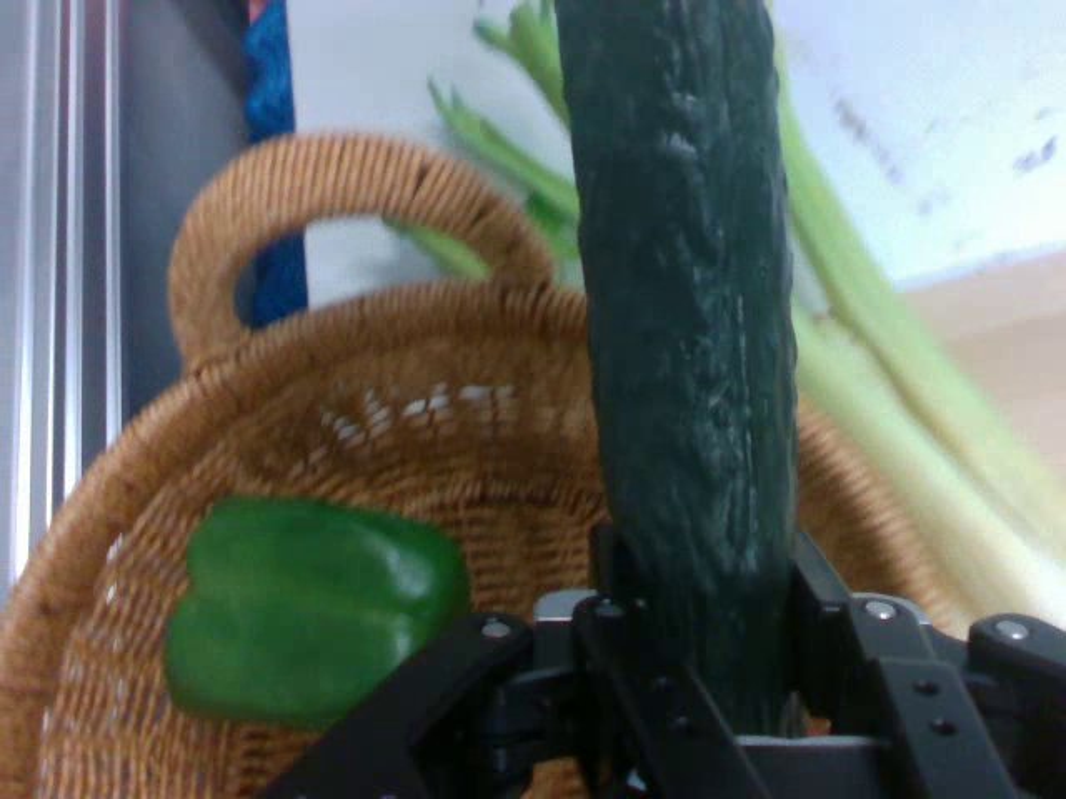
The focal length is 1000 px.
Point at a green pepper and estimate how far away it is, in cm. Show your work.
Pixel: (308, 608)
Edges: (304, 729), (330, 505)
Span in pixels = √((330 - 304)² + (729 - 505)²) = 226 px
Real span ≈ 6.0 cm
Distance = focal length · real span / span in pixels = 1000 · 6.0 / 226 = 26.5 cm
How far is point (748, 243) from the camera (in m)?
0.15
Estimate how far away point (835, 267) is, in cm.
32.6
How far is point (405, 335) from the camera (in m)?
0.30
